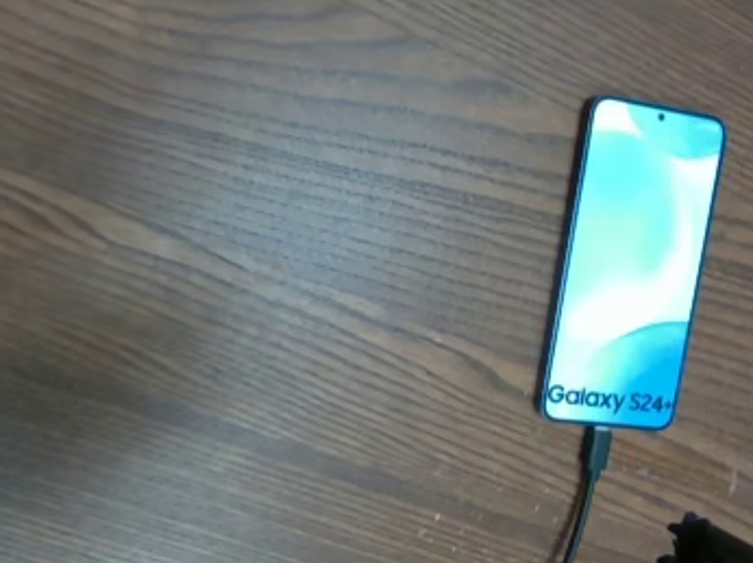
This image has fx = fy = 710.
What is the maximum extent of the phone? Give it in cm.
Answer:
15.5
